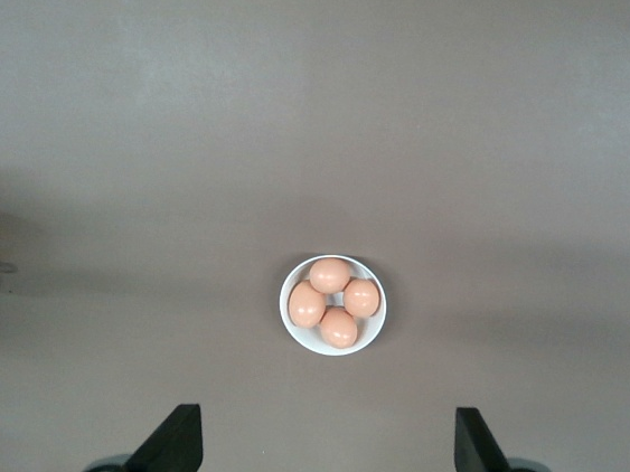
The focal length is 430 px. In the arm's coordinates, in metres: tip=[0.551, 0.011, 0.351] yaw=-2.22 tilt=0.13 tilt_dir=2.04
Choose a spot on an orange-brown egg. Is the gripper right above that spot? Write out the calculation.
Orange-brown egg: at (329, 274)
Going straight down, the gripper lands at: (366, 238)
Error right in the picture: about -0.037 m
Error up in the picture: about -0.028 m
Picture right, in the arm's axes = (cos(yaw), sin(yaw)) = (cos(-2.22), sin(-2.22)) = (-0.605, -0.797)
Picture up, in the arm's axes = (-sin(yaw), cos(yaw)) = (0.797, -0.605)
Move = error right * picture right + error up * picture up = -0.037 * (-0.605, -0.797) + (-0.028) * (0.797, -0.605) = (0.000, 0.046) m
Target = tip + move = (0.551, 0.011) + (0.000, 0.046) = (0.551, 0.057) m
Length of the move = sqrt(0.000^2 + 0.046^2) = 0.046 m
Lined up (within 0.02 m)? 0.046 >= 0.02, so no
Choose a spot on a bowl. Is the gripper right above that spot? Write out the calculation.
Bowl: at (309, 338)
Going straight down, the gripper lands at: (366, 238)
Error right in the picture: about -0.065 m
Error up in the picture: about -0.110 m
Picture right, in the arm's axes = (cos(yaw), sin(yaw)) = (cos(-2.22), sin(-2.22)) = (-0.605, -0.797)
Picture up, in the arm's axes = (-sin(yaw), cos(yaw)) = (0.797, -0.605)
Move = error right * picture right + error up * picture up = -0.065 * (-0.605, -0.797) + (-0.110) * (0.797, -0.605) = (-0.048, 0.118) m
Target = tip + move = (0.551, 0.011) + (-0.048, 0.118) = (0.503, 0.129) m
Length of the move = sqrt((-0.048)^2 + 0.118^2) = 0.127 m
Lined up (within 0.02 m)? 0.127 >= 0.02, so no
